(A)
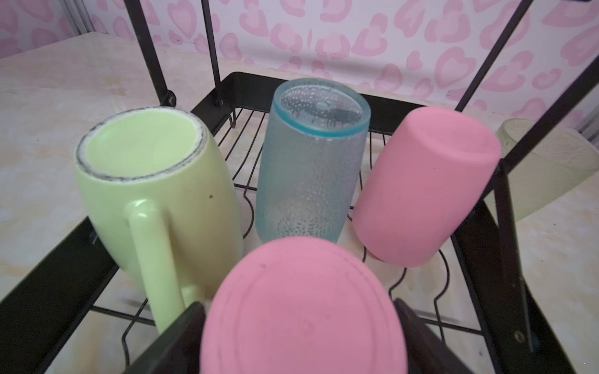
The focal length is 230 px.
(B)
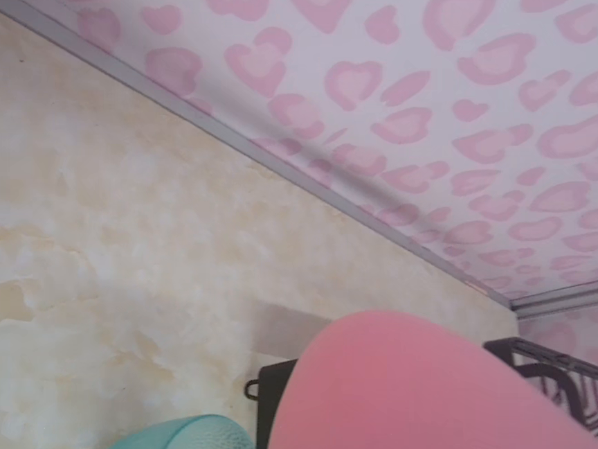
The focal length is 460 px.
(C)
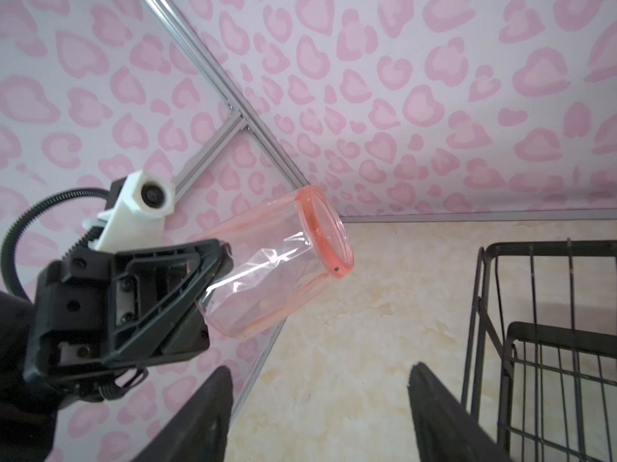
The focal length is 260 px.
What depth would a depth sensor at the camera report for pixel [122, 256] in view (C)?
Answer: 0.175 m
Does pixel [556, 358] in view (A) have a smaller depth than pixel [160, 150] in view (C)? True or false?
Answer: true
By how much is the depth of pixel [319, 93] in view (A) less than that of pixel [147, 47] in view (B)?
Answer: 0.320 m
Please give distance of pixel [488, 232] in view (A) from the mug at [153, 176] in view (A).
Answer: 0.233 m
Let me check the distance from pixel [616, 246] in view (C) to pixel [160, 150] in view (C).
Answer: 0.681 m
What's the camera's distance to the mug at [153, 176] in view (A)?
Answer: 0.097 m
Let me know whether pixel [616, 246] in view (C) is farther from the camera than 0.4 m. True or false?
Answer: false
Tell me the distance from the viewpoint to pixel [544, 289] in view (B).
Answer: 0.903 m
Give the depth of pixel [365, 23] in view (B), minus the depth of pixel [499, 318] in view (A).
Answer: 0.280 m
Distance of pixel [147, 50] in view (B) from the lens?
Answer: 0.466 m
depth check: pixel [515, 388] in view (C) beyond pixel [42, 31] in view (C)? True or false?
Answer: false
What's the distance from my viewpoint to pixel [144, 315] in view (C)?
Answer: 0.157 m
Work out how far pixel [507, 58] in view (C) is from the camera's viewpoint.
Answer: 0.346 m
